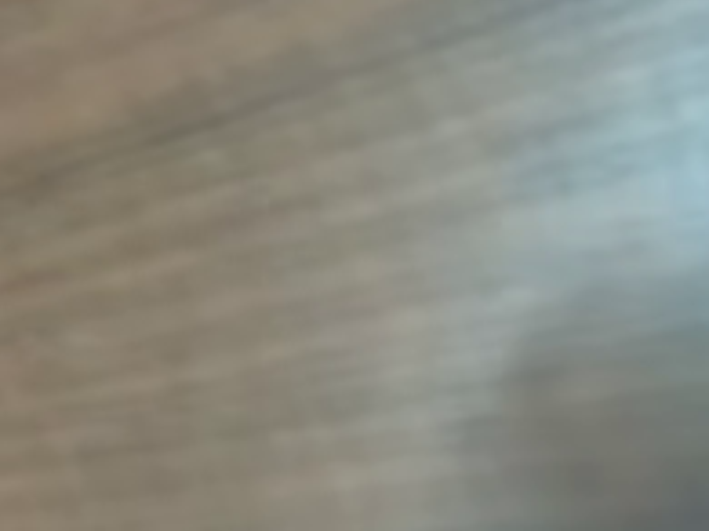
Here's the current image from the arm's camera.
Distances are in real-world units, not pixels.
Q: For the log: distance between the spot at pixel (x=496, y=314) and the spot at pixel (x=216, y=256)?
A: About 2.0 in
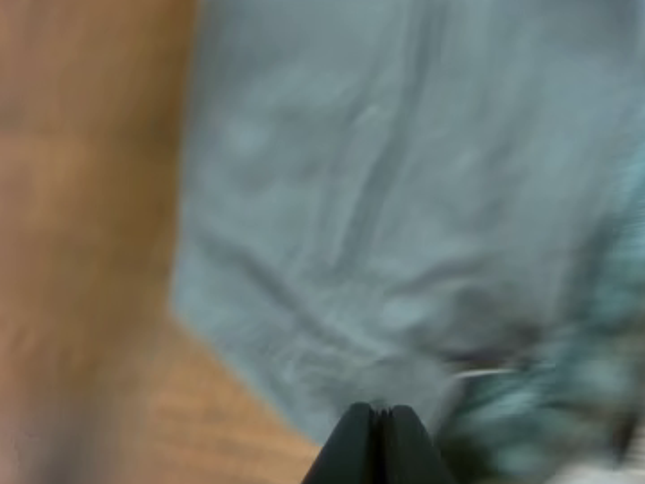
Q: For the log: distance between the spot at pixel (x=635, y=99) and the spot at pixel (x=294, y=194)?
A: About 7.2 in
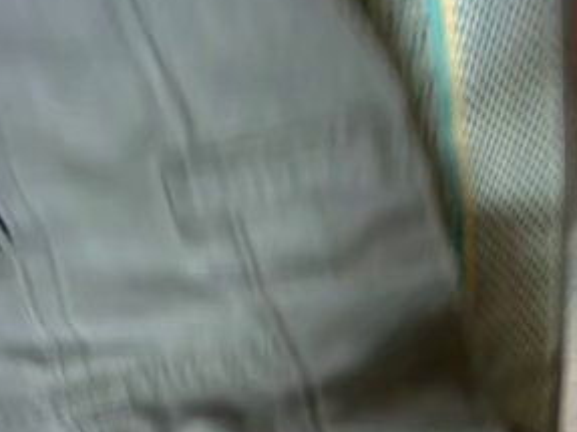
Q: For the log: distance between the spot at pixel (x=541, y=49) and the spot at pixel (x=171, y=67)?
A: About 3.4 in
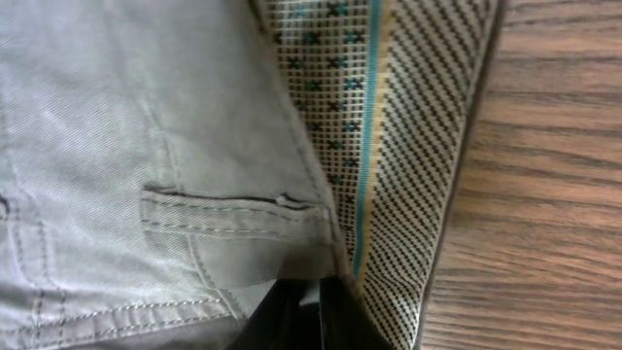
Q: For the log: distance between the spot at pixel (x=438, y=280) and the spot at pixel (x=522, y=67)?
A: About 2.8 in
